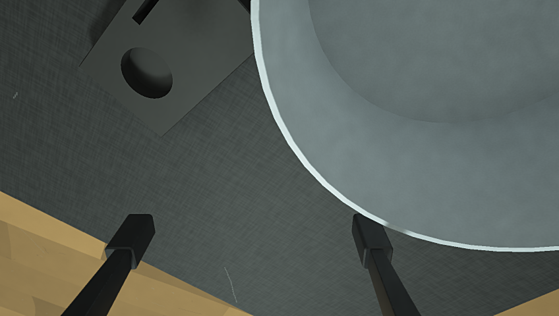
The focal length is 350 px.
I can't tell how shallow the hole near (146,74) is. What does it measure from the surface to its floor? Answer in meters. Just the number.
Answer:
0.008
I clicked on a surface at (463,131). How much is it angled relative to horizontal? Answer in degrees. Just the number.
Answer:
85
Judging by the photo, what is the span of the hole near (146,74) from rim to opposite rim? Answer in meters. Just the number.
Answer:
0.026
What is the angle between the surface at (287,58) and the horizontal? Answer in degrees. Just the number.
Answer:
88
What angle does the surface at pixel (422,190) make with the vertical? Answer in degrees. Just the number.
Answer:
2
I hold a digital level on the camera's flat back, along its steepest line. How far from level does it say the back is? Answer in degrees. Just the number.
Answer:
38
